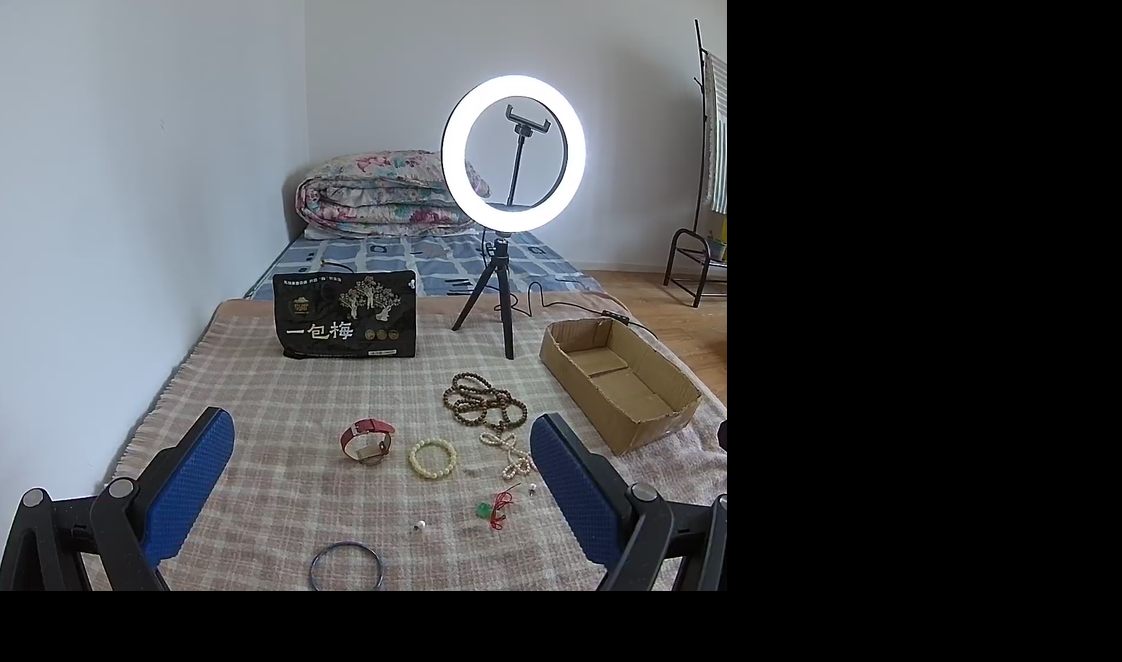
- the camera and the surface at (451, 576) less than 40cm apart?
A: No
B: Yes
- B
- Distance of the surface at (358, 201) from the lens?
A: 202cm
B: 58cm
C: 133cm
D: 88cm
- C
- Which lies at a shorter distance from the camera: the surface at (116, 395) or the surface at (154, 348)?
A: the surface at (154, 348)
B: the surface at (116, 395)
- B
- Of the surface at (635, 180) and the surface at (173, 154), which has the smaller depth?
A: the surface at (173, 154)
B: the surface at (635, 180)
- A
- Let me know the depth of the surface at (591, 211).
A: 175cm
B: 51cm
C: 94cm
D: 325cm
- A
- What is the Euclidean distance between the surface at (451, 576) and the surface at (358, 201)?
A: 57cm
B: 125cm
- B
